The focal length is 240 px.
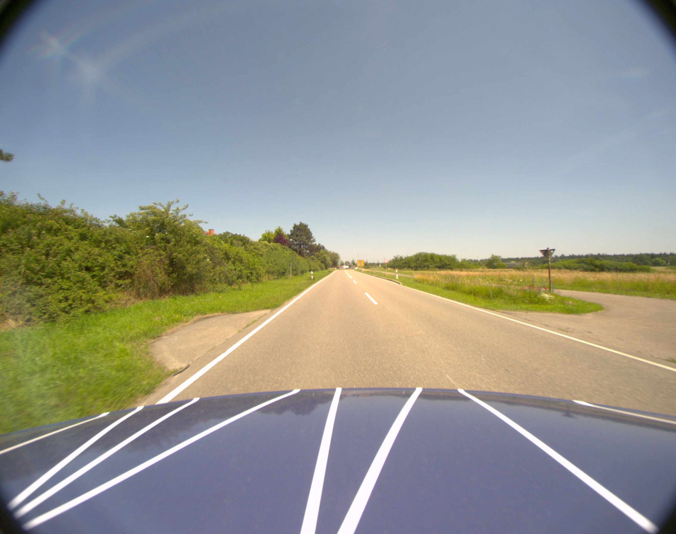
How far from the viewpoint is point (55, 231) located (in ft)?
25.2

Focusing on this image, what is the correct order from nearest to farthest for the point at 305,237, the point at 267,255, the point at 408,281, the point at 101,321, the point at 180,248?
the point at 101,321, the point at 180,248, the point at 408,281, the point at 267,255, the point at 305,237

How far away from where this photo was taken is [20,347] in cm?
497

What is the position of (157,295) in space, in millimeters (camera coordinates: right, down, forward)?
(-8332, 1156, 10873)

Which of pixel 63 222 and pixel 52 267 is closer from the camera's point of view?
pixel 52 267

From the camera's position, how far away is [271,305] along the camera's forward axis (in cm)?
1000

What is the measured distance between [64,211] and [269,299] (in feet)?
25.9

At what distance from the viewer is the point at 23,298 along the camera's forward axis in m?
6.42

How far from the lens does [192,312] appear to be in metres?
8.50

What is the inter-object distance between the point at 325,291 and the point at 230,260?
26.7 ft

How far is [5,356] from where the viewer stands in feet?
15.0

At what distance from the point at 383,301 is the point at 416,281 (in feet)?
42.4

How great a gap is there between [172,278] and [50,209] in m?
4.49

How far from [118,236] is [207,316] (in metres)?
5.36

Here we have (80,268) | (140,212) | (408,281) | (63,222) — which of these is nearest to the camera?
(80,268)

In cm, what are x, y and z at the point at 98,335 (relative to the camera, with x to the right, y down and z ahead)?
(-553, 150, 546)

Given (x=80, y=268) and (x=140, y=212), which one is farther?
(x=140, y=212)

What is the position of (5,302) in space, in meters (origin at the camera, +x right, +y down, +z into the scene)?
(-8.38, 0.83, 5.95)

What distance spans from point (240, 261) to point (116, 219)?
8.52m

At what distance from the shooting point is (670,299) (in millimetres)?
10796

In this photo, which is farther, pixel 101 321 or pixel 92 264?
pixel 92 264

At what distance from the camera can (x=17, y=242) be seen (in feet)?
22.8

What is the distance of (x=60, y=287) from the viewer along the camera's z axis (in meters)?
6.94
